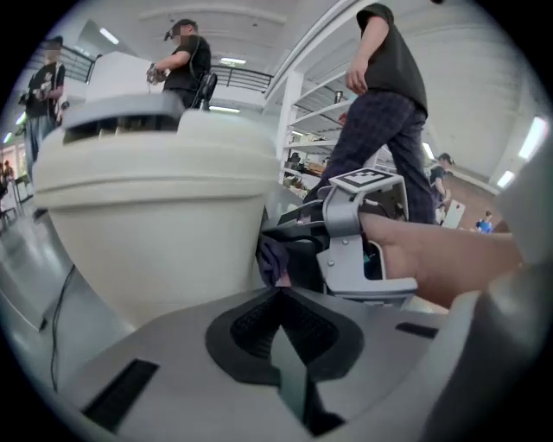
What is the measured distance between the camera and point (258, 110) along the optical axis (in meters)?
4.265

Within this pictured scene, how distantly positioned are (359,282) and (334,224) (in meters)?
0.052

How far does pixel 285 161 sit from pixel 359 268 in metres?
2.583

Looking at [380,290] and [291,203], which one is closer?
[380,290]

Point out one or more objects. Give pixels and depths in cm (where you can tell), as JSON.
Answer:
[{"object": "bin", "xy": [148, 199]}, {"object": "cloth", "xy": [275, 260], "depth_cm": 15.2}]

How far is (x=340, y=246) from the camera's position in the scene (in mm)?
104

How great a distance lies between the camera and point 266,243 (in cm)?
15.5

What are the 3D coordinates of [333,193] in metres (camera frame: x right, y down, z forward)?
(0.059, -0.030, 0.129)

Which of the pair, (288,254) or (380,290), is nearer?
(380,290)

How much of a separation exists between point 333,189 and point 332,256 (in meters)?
0.073

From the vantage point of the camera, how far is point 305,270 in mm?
149

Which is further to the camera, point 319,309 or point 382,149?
point 382,149

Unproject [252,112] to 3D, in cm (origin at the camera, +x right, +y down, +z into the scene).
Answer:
(-98.9, -438.3, 425.4)

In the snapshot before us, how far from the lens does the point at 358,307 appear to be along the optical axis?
0.218 feet

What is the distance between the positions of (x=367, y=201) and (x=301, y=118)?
217.0 centimetres

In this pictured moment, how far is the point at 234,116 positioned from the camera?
13.427 feet

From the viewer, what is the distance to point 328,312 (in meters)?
0.067

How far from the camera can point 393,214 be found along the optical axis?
0.136 meters
